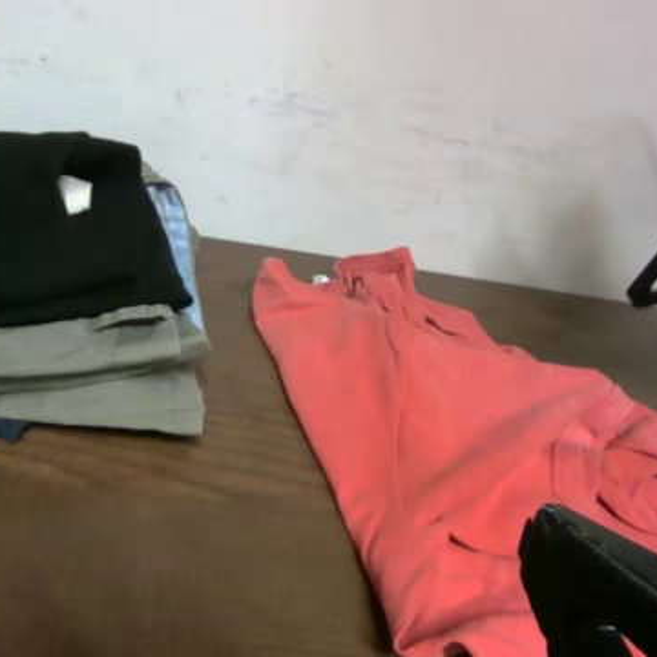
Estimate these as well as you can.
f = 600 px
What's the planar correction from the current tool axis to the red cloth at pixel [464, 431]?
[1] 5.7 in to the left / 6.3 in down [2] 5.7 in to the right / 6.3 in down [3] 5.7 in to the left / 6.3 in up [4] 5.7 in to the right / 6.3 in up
2

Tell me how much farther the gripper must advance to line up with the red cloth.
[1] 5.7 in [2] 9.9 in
2

